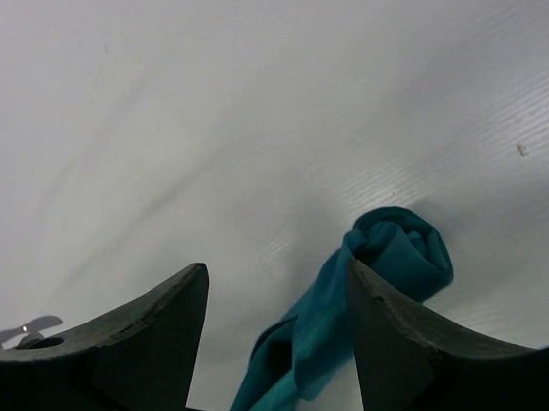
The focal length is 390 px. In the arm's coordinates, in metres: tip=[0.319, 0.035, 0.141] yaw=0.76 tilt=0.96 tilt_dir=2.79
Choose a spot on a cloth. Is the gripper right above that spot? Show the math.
Cloth: at (301, 350)
Where the gripper would land: (380, 242)
Error right in the image ≈ -0.002 m
Error up in the image ≈ -0.038 m
Image right, in the arm's axes = (cos(yaw), sin(yaw)) = (cos(0.76), sin(0.76)) = (0.725, 0.689)
Image up, in the arm's axes = (-sin(yaw), cos(yaw)) = (-0.689, 0.725)
Move = error right × image right + error up × image up = -0.002 × (0.725, 0.689) + (-0.038) × (-0.689, 0.725) = (0.025, -0.029) m
Target = tip + move = (0.319, 0.035) + (0.025, -0.029) = (0.344, 0.006) m
Distance to move = √(0.025² + (-0.029)²) = 0.038 m
Lined up (within 0.02 m)? 0.038 ≥ 0.02, so no
